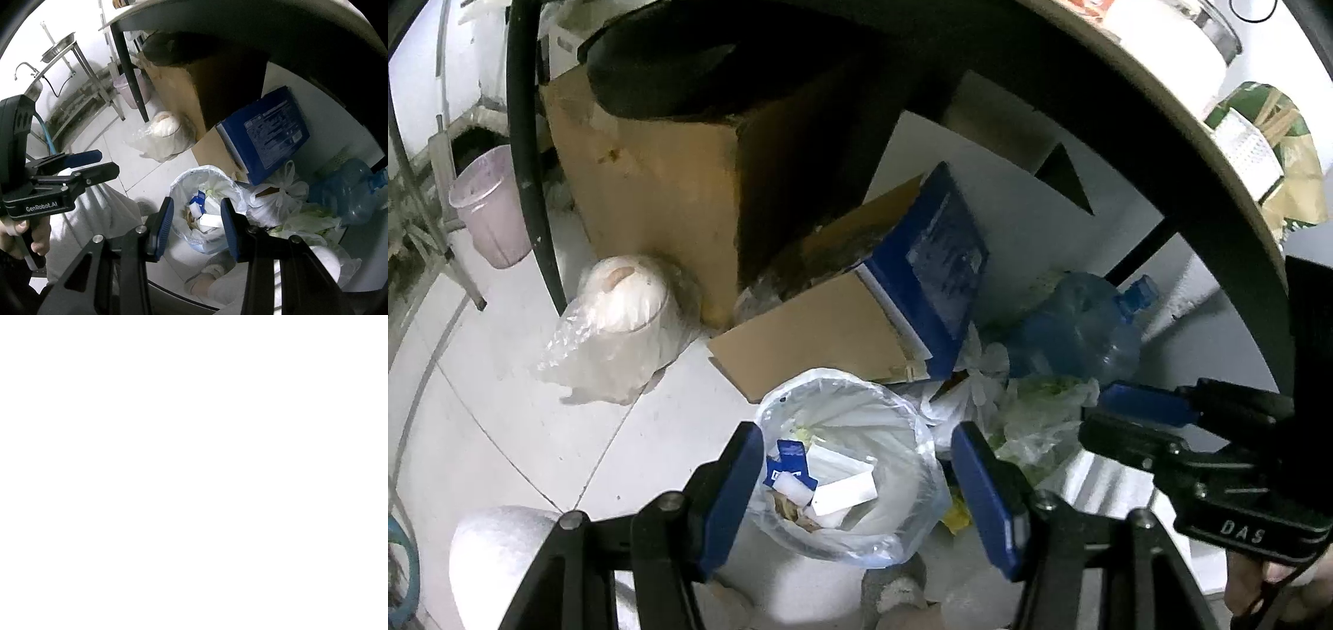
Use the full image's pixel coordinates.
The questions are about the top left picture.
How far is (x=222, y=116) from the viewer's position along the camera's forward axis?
2.142ft

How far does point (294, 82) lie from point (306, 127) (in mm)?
151

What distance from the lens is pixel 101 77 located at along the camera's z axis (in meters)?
1.11

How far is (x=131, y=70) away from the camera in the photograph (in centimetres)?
51.8

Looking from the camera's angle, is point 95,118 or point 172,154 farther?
point 95,118

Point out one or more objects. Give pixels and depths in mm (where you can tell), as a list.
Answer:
- water jug (344,191)
- blue box (266,135): 339 mm

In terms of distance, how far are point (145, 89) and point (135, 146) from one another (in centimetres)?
63.5

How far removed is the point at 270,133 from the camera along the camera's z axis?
0.34m

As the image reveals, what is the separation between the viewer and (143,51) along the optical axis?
1.270ft

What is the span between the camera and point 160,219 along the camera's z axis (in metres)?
0.09

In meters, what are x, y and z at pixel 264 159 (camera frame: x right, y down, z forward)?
(0.170, -0.007, 0.342)

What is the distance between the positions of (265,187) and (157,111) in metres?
0.90

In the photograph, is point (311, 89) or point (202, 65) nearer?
point (311, 89)

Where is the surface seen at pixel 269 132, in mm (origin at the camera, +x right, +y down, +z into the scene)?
(186, -75, 340)

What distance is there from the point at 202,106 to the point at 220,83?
0.379ft

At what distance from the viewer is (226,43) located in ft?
1.20

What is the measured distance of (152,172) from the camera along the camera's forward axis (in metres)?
0.80

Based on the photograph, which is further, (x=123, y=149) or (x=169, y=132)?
(x=123, y=149)
